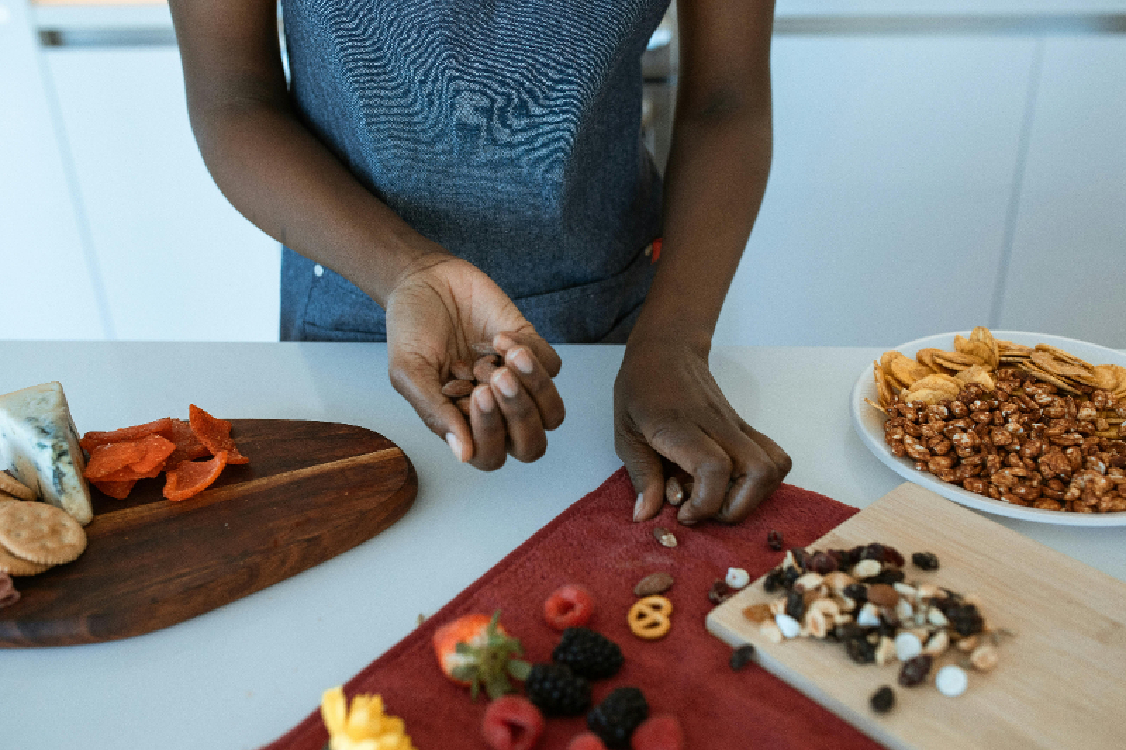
Tell me how far into the scene pixel <791, 391> sits, measured from the camera. Use centimetres.
81.9 centimetres, roughly.
Which is at less depth: the strawberry @ <479, 655> or the orange dried fruit slice @ <127, 434>?
The strawberry is closer.
Please tell me the depth of the red placemat as seen from the camera. Use centimetres.
I'd say 54.9 centimetres.
